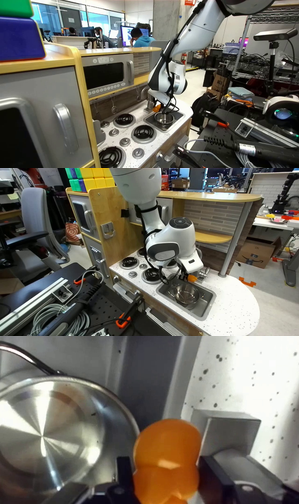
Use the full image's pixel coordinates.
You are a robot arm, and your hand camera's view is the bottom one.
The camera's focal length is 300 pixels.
Work out how far the surface at column 180, row 340 is from the camera's viewpoint. (Unit: inches) Digits only.
Answer: 8.1
Work out how far the silver pot near column 42, row 434 is from the camera's viewpoint. (Unit: inches) Digits only.
Answer: 9.4
Work out how far the grey sink near column 86, row 339 is from the camera's viewpoint. (Unit: inches) Digits only.
Answer: 9.4
